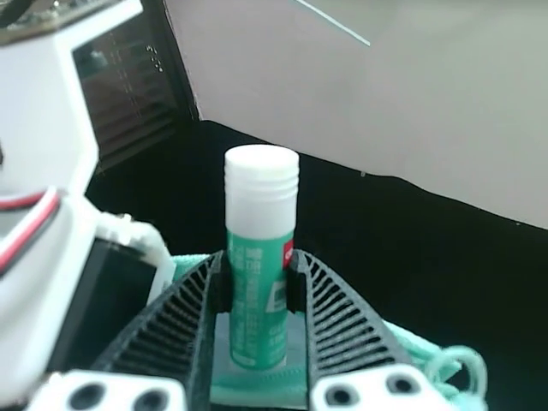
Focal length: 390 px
Which is further into the scene, the pouch at (254, 384) or the point at (378, 113)?
A. the pouch at (254, 384) B. the point at (378, 113)
B. the point at (378, 113)
How far does the camera sit from the point at (384, 133)?
A. 33 cm B. 49 cm C. 22 cm
B. 49 cm
The glue stick at (261, 223) from the pouch at (254, 384), distance?
A. 21 cm B. 6 cm C. 39 cm D. 11 cm
B. 6 cm
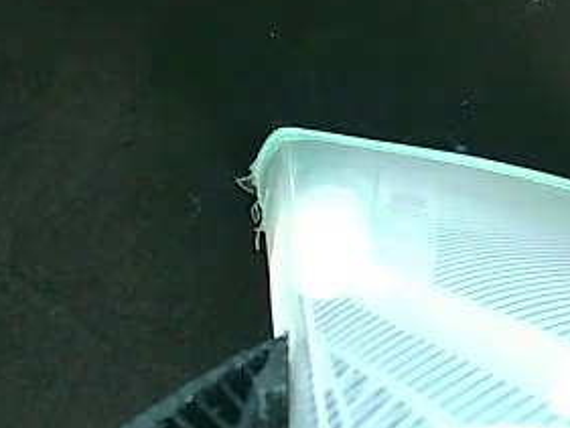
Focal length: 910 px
How far does the camera sit from the point at (451, 145)?
A. 24 cm B. 12 cm
A. 24 cm
The point at (222, 161) from the point at (451, 145), distance?
A. 6 cm B. 11 cm
A. 6 cm
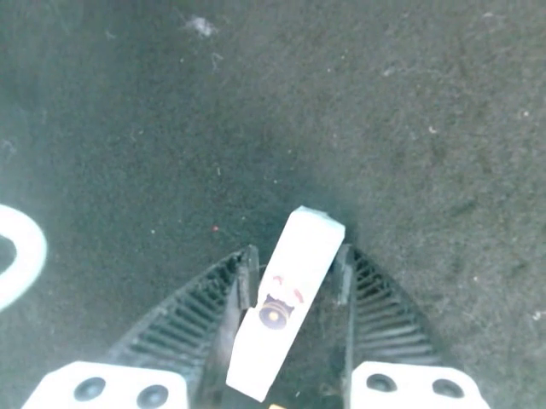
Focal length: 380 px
How far does the camera sit from the white block at (294, 290)?
A. 12 cm B. 17 cm
A. 12 cm
The point at (354, 60) from the point at (467, 186), distance?
A. 5 cm B. 2 cm C. 8 cm D. 3 cm
A. 5 cm
